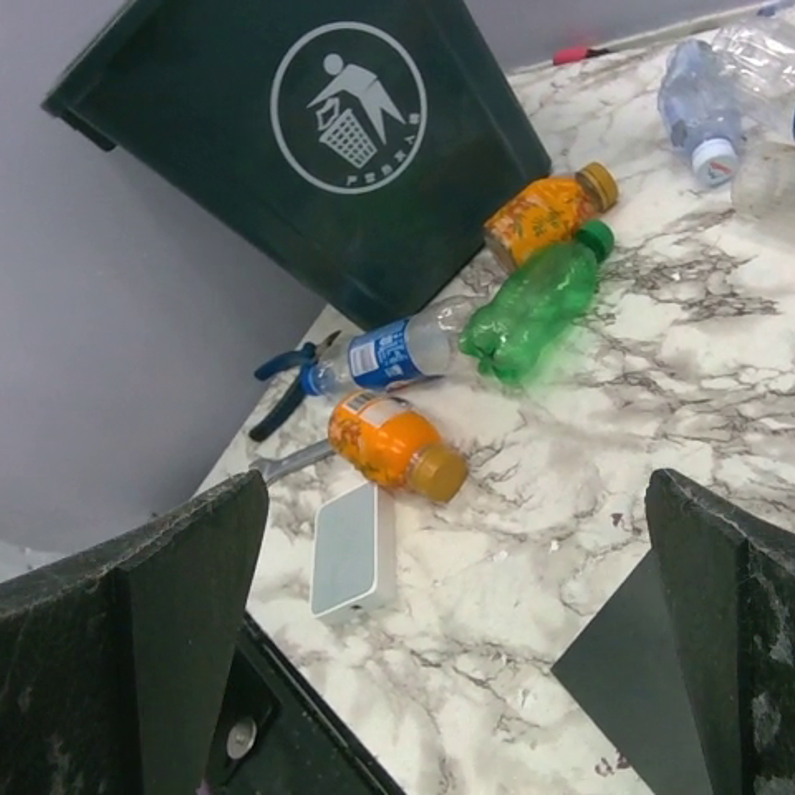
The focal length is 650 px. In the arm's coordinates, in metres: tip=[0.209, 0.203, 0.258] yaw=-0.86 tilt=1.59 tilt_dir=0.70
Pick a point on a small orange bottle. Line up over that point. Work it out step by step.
Small orange bottle: pixel (386, 439)
Where the gripper would land: (764, 731)
Offset right in the picture ≈ -0.202 m
Offset up in the picture ≈ 0.224 m
Picture right, in the arm's axes = (cos(yaw), sin(yaw)) = (cos(-0.86), sin(-0.86)) = (0.652, -0.758)
Picture up, in the arm's axes = (-sin(yaw), cos(yaw)) = (0.758, 0.652)
Move = offset right × picture right + offset up × picture up = -0.202 × (0.652, -0.758) + 0.224 × (0.758, 0.652) = (0.038, 0.299) m
Target = tip + move = (0.209, 0.203) + (0.038, 0.299) = (0.247, 0.502) m
Length of the move = √(0.038² + 0.299²) = 0.301 m
Lined up to begin with (within 0.02 m)? 0.301 ≥ 0.02, so no
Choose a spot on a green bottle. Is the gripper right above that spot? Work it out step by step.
Green bottle: pixel (549, 290)
Where the gripper would land: (764, 731)
Offset right in the picture ≈ -0.059 m
Offset up in the picture ≈ 0.313 m
Picture right, in the arm's axes = (cos(yaw), sin(yaw)) = (cos(-0.86), sin(-0.86)) = (0.652, -0.758)
Picture up, in the arm's axes = (-sin(yaw), cos(yaw)) = (0.758, 0.652)
Move = offset right × picture right + offset up × picture up = -0.059 × (0.652, -0.758) + 0.313 × (0.758, 0.652) = (0.199, 0.249) m
Target = tip + move = (0.209, 0.203) + (0.199, 0.249) = (0.408, 0.452) m
Length of the move = √(0.199² + 0.249²) = 0.319 m
Lined up (within 0.02 m)? 0.319 ≥ 0.02, so no
